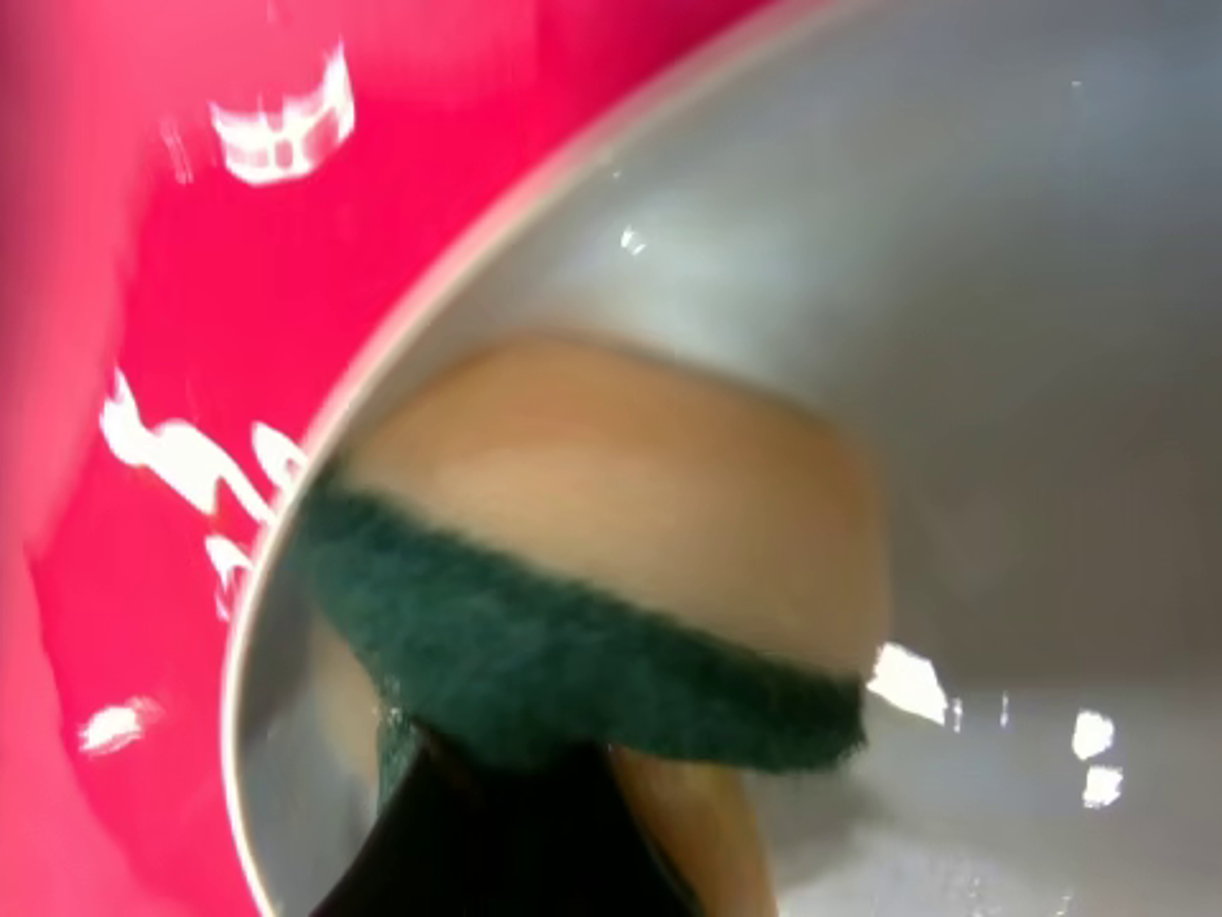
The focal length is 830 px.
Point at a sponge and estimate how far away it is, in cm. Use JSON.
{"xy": [589, 546], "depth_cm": 8.4}
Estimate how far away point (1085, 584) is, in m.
0.090
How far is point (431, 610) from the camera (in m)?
0.088
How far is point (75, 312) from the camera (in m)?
0.088
